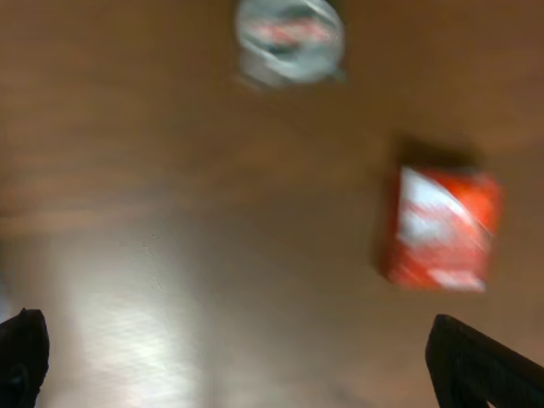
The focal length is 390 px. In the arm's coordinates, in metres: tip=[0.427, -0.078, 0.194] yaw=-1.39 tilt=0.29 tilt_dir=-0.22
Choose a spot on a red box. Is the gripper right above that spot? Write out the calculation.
Red box: pixel (447, 202)
Spot straight below the gripper: (206, 205)
Gap right in the image ~ 0.172 m
Gap up in the image ~ 0.005 m
Image right, in the arm's axes = (cos(yaw), sin(yaw)) = (cos(-1.39), sin(-1.39)) = (0.180, -0.984)
Image up, in the arm's axes = (-sin(yaw), cos(yaw)) = (0.984, 0.180)
Move = gap right * image right + gap up * image up = 0.172 * (0.180, -0.984) + 0.005 * (0.984, 0.180) = (0.036, -0.168) m
Goal = tip + move = (0.427, -0.078) + (0.036, -0.168) = (0.463, -0.246) m
Distance to move = sqrt(0.036**2 + (-0.168)**2) = 0.172 m
Lined up (within 0.02 m)? 0.172 >= 0.02, so no
